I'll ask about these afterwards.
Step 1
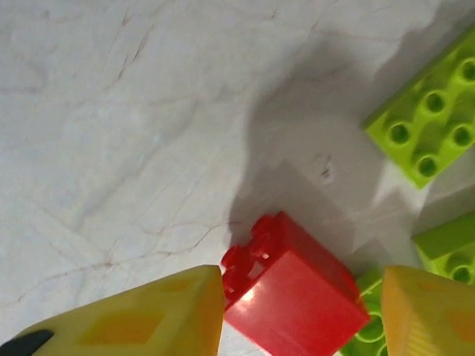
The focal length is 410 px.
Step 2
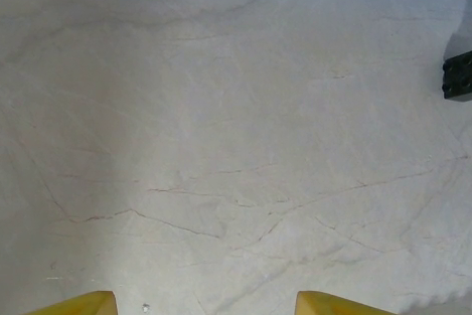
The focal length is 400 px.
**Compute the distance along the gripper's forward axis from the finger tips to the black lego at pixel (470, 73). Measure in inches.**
About 8.5 inches

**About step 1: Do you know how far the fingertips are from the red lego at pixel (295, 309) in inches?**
About 1.6 inches

